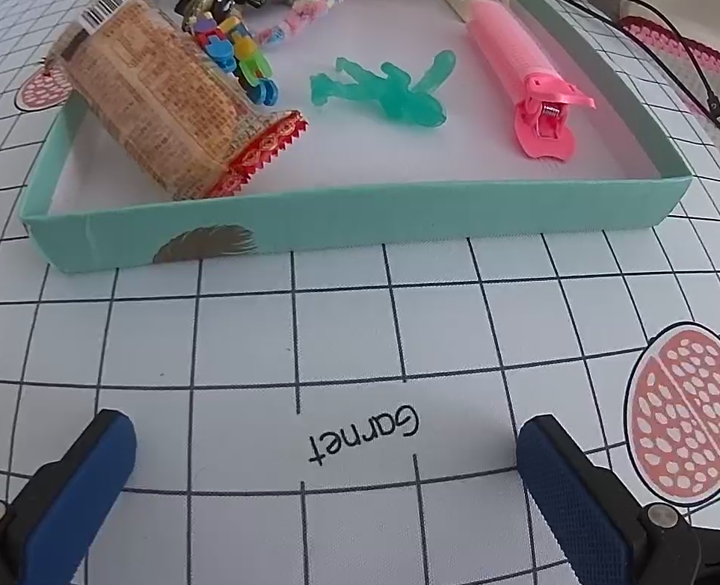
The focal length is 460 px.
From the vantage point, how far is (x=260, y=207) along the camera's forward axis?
0.394 ft

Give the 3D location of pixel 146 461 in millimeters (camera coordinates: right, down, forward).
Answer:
(-56, 45, 107)

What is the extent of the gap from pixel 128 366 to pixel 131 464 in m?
0.030

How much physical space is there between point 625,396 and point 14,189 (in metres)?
0.245

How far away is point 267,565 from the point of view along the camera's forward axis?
9.7 cm

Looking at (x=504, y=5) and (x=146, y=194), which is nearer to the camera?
(x=146, y=194)

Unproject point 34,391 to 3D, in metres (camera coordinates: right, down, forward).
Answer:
(-0.098, 0.031, 0.112)

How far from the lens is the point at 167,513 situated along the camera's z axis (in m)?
0.100

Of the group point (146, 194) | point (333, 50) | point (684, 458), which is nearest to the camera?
point (684, 458)

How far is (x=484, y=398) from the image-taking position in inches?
4.87

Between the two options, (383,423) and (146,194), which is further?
(146,194)

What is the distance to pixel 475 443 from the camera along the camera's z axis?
117 millimetres

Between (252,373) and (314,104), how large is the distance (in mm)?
117

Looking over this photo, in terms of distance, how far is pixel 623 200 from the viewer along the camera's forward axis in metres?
0.140

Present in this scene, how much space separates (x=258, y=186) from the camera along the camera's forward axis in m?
0.155

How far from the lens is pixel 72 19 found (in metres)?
0.240

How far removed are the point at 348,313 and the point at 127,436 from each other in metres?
0.071

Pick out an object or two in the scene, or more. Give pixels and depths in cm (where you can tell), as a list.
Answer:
- pink hair clip (526,75): 16.7 cm
- black cable (706,102)
- colourful block toy (238,53): 15.3 cm
- shallow teal box (352,215): 13.1 cm
- biscuit packet (164,99): 12.1 cm
